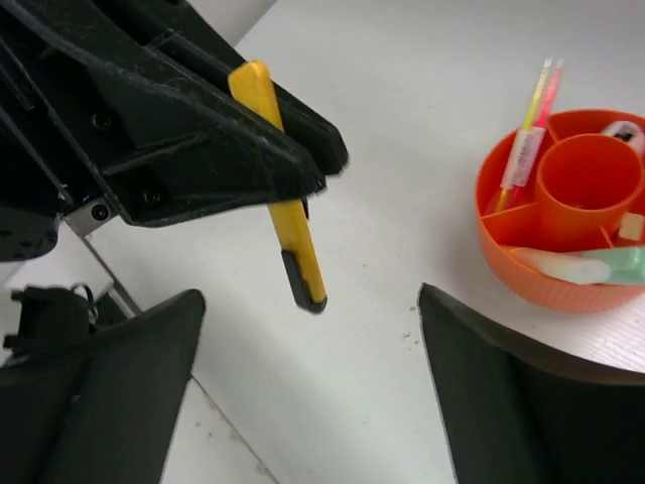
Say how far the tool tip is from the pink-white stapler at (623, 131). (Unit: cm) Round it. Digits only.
29
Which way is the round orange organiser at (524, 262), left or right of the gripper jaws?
right
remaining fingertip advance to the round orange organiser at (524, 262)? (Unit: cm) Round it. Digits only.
9
